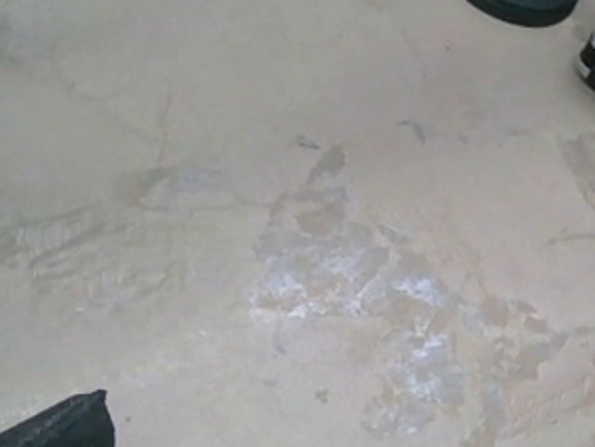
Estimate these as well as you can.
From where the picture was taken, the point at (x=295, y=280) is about forty-seven centimetres away.
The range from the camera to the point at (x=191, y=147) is fifty centimetres.
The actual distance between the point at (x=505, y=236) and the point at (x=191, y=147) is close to eighteen centimetres.
